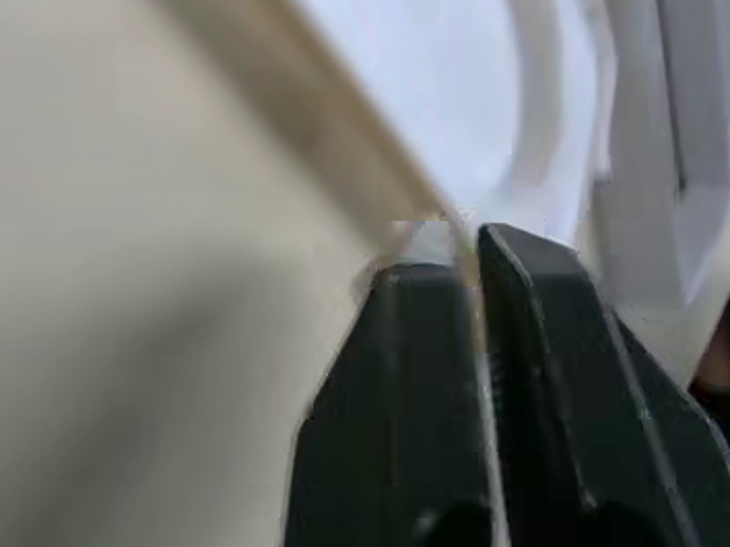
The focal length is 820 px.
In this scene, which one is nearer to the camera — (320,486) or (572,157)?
(320,486)

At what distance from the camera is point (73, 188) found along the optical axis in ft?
0.270

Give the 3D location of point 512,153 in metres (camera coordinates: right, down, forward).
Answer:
(0.030, -0.024, 0.162)

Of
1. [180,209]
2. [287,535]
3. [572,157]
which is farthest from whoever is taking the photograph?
[572,157]

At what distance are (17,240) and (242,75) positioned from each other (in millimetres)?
35

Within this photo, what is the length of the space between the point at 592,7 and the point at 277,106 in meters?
0.105

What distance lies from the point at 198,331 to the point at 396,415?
3.8 centimetres

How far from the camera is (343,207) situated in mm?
116

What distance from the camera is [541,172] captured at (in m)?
0.160

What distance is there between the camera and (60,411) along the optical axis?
83 millimetres

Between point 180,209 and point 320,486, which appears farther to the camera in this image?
point 180,209

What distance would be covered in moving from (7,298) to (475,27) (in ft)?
0.332

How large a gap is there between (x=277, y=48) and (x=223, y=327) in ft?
0.119

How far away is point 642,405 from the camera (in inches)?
2.61

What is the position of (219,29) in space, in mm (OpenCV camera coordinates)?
(-18, -29, 96)

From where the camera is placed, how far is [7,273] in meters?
0.077

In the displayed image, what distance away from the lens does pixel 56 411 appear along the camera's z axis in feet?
0.272

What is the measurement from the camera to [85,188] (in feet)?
0.274

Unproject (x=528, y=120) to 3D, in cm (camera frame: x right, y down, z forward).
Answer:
(3.4, -3.1, 16.4)

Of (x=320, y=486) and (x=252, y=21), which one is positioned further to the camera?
(x=252, y=21)

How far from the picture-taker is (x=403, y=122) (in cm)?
12.3

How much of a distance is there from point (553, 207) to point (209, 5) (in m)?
0.086

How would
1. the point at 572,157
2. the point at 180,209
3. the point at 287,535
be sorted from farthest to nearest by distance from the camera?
1. the point at 572,157
2. the point at 180,209
3. the point at 287,535
